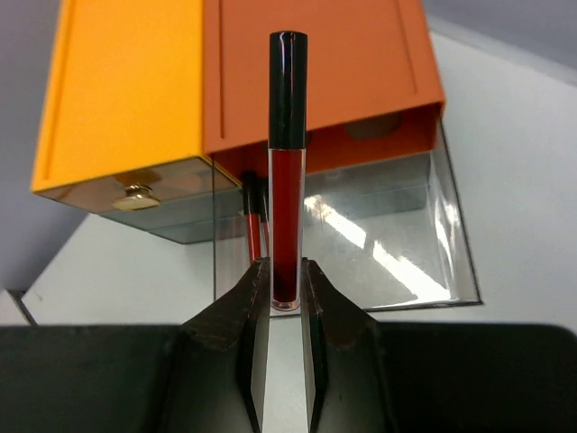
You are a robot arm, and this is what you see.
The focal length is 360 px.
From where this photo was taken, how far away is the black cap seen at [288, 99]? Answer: ~10.7 centimetres
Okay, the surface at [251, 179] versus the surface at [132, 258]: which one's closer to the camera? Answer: the surface at [251, 179]
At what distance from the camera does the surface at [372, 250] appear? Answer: ~42.6 centimetres
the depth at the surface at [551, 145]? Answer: ~39.9 centimetres
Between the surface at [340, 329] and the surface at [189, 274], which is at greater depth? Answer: the surface at [189, 274]
